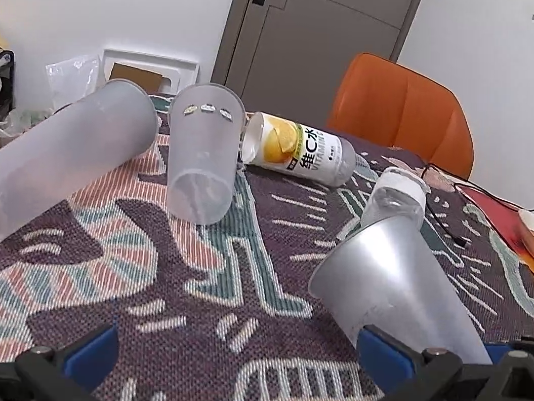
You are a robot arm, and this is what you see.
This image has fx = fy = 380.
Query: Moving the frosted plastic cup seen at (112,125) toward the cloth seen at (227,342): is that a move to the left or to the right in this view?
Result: right
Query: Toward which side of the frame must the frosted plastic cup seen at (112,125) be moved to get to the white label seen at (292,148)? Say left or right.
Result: right
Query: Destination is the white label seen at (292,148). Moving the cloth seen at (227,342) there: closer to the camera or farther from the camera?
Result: farther
